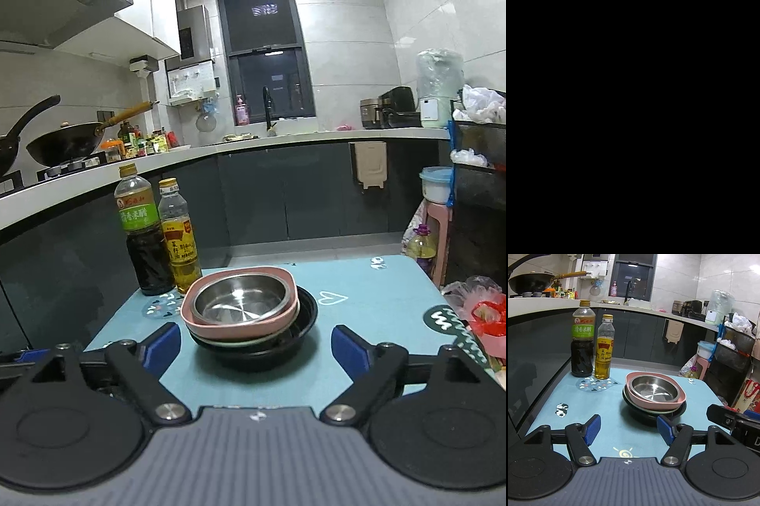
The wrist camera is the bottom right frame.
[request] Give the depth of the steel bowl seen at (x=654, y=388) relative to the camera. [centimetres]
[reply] about 38 cm
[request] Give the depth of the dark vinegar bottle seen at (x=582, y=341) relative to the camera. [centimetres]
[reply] about 43 cm
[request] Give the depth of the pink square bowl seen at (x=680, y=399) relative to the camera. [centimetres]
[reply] about 32 cm
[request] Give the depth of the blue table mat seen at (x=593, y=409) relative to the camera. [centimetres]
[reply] about 35 cm
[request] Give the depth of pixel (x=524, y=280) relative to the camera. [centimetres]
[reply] about 47 cm
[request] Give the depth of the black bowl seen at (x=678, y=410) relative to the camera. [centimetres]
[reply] about 33 cm
